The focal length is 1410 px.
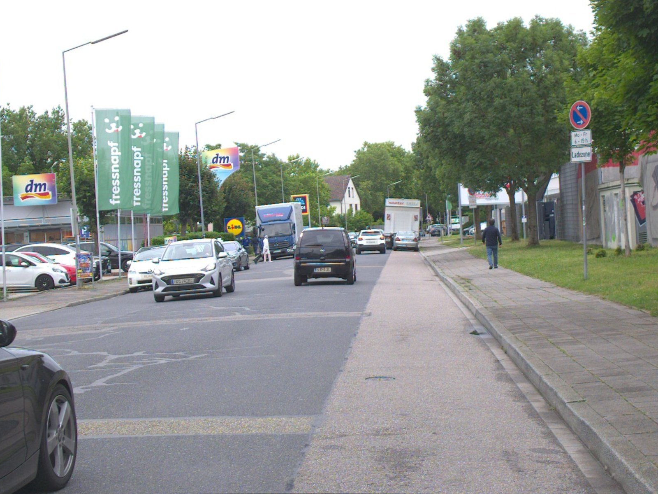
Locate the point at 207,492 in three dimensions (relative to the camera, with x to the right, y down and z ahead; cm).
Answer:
(-70, 141, 817)

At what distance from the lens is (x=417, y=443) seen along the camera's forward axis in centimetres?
991

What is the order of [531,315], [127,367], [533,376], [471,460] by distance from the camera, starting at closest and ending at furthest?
1. [471,460]
2. [533,376]
3. [127,367]
4. [531,315]

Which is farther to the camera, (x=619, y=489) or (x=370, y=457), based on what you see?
(x=370, y=457)

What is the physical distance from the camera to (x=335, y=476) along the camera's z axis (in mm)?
8644

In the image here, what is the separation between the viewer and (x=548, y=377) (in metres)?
13.3

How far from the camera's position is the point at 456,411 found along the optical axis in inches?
464

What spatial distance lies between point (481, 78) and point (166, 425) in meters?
52.0

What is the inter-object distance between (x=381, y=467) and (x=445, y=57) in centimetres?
5614

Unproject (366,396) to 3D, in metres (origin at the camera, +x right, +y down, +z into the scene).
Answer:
(0.34, 1.33, 12.69)

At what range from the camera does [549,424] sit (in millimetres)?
11149

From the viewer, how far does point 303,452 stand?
946cm

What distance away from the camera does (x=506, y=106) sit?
199ft

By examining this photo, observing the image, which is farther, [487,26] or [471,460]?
[487,26]

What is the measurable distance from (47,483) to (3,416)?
0.73 m

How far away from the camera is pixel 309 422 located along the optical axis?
36.1 ft

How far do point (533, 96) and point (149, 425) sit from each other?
165 ft

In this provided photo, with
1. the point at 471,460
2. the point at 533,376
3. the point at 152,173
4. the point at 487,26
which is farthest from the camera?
the point at 487,26

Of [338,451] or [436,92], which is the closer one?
[338,451]

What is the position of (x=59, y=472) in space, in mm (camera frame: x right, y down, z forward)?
(-1531, 1273, 7982)

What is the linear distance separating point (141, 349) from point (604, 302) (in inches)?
334

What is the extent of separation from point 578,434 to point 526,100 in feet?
166

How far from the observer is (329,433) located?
10379 millimetres
